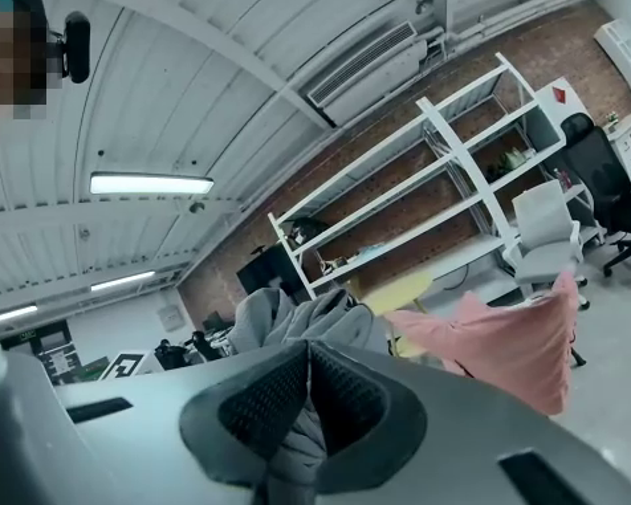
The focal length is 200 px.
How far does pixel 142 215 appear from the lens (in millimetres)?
2239

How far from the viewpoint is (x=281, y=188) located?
3202 mm

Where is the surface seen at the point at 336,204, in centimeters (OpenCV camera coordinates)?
(29.6, -68.6, 281.9)

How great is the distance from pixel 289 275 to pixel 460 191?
8.117 ft

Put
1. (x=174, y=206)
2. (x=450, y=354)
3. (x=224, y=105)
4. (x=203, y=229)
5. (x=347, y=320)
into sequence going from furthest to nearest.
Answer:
(x=203, y=229), (x=174, y=206), (x=224, y=105), (x=450, y=354), (x=347, y=320)

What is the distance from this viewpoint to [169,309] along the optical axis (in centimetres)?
508.6

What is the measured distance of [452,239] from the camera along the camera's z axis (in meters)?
2.199

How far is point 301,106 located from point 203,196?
210.8cm

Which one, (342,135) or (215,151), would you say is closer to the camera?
(215,151)

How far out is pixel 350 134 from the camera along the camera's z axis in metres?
2.548

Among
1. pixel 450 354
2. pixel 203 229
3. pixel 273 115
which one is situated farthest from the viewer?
pixel 203 229

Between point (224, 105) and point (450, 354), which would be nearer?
point (450, 354)

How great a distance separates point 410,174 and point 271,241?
2.451 metres

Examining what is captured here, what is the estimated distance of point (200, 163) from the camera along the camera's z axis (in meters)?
2.239

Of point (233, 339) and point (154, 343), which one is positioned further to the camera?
point (154, 343)

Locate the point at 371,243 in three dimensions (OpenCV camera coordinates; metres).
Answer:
(0.771, -0.126, 2.683)

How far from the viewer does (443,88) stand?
187.0 cm

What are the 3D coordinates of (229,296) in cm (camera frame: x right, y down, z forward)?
(-194.6, 100.4, 430.8)

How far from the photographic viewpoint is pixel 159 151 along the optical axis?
1689 millimetres

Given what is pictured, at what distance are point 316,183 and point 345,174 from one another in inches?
38.21

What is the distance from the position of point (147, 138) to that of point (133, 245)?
2.470 meters

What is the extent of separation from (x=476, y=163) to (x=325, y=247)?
7.534 feet

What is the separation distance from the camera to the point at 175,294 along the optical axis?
213.23 inches
